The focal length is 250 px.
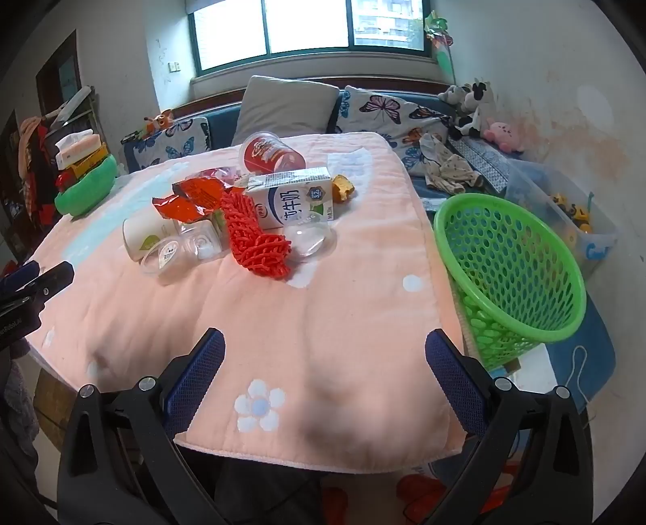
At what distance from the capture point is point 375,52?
55.82 inches

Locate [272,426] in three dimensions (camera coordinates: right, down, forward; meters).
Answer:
(-0.040, 0.126, 0.156)

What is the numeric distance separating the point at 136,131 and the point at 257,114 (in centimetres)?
102.2

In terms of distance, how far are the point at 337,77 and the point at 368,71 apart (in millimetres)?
429

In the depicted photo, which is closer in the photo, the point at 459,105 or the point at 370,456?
the point at 370,456

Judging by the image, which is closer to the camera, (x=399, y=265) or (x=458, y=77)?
(x=399, y=265)

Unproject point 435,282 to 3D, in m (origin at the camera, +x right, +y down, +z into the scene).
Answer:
(0.116, 0.023, 0.244)

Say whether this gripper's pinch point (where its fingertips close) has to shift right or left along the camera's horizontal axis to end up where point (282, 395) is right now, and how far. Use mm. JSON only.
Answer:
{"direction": "left", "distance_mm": 34}

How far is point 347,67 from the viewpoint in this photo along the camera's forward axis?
4.894 ft

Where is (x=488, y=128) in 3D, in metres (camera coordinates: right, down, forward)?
(0.806, -0.650, 0.901)

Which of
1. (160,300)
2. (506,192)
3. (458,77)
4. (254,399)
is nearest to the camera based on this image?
(254,399)

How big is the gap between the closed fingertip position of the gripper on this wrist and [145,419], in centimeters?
9.9

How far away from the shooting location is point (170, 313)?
0.233 m

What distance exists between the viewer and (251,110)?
1.097 metres

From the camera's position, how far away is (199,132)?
3.833 ft

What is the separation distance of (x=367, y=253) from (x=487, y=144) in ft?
3.586

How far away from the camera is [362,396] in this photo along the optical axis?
16.9 centimetres

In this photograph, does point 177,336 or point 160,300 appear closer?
point 177,336

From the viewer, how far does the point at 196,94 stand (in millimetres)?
1571

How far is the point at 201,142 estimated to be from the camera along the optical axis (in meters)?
1.195

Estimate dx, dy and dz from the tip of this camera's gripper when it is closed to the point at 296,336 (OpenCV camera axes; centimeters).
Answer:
(-2.7, 3.1, 8.3)

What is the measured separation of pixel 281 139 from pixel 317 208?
1.355 feet

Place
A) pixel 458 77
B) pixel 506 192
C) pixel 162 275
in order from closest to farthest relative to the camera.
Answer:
1. pixel 162 275
2. pixel 506 192
3. pixel 458 77

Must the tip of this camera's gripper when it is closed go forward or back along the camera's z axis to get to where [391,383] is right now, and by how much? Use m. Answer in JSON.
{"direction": "forward", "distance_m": 0.045}

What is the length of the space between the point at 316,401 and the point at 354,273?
0.137m

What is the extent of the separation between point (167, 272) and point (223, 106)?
152.3 centimetres

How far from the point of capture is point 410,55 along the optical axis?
4.575 ft
